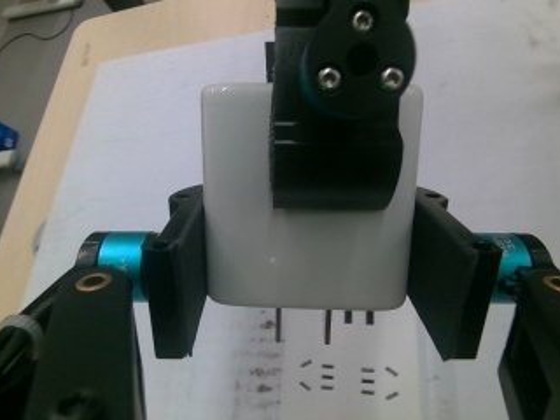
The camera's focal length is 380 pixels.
Question: Give me the direct distance from the power strip at pixel (336, 375) to the point at (328, 336). Report lengths in mm.
Answer: 24

Question: Which is at a greater distance from the camera, the power strip at pixel (336, 375) or the point at (177, 296)?
Answer: power strip at pixel (336, 375)

Question: Let me know the depth of the point at (328, 336). Report lengths in mm.
Answer: 248

